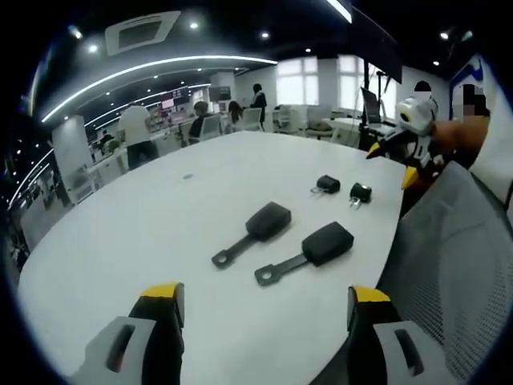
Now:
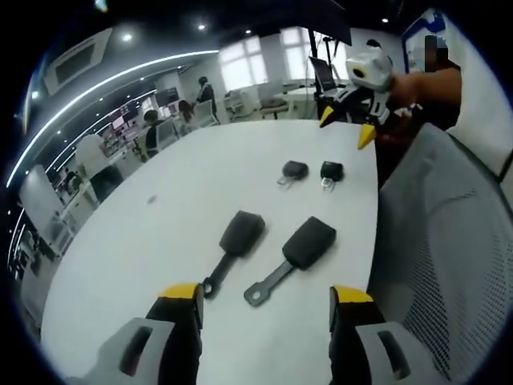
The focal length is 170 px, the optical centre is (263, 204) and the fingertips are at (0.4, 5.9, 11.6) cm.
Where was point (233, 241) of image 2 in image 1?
[258, 226]
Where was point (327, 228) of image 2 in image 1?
[347, 233]
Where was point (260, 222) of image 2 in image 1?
[288, 217]
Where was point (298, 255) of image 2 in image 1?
[315, 249]
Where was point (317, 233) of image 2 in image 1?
[336, 235]
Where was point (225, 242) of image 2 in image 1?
[251, 224]
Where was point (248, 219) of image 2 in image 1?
[277, 210]
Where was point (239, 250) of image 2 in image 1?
[262, 234]
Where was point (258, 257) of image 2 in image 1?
[277, 244]
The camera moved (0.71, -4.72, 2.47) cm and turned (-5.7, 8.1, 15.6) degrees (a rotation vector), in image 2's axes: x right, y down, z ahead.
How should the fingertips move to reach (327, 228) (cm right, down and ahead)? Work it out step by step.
In image 1: (347, 233)
Lens distortion: small
With the camera's turn undone = (347, 233) rotated by (5.7, -8.1, -15.6) degrees = (321, 196)
Disparity in y = 196 - 228 = -32 px
Pixels from centre = 196 - 204 = -8 px
Depth = (focal length * move down - pixels from centre * move ahead) / disparity = (170 * (-4.72) - (-8) * 2.47) / (-32) = (-802.4 - (-19.76)) / (-32) = -782.64 / (-32) = 24.5 cm
Right of the camera ≈ 9.7 cm
Down from the camera ≈ 3.7 cm
From the fingertips = (right, down, depth) - fingertips = (9.7, 3.7, 24.5) - (0.4, 5.9, 11.6) = (9.3, -2.2, 12.9) cm
Between the fingers? no
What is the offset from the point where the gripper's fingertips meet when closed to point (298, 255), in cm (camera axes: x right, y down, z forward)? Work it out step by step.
In image 1: (315, 249)
Lens distortion: small
With the camera's turn undone = (315, 249) rotated by (5.7, -8.1, -15.6) degrees = (297, 219)
Disparity in y = 219 - 255 = -36 px
Pixels from centre = 219 - 204 = 15 px
Depth = (focal length * move down - pixels from centre * move ahead) / disparity = (170 * (-4.72) - 15 * 2.47) / (-36) = (-802.4 - 37.05) / (-36) = -839.45 / (-36) = 23.3 cm
Right of the camera ≈ 4.9 cm
Down from the camera ≈ 7.4 cm
From the fingertips = (right, down, depth) - fingertips = (4.9, 7.4, 23.3) - (0.4, 5.9, 11.6) = (4.5, 1.5, 11.7) cm
Between the fingers? no
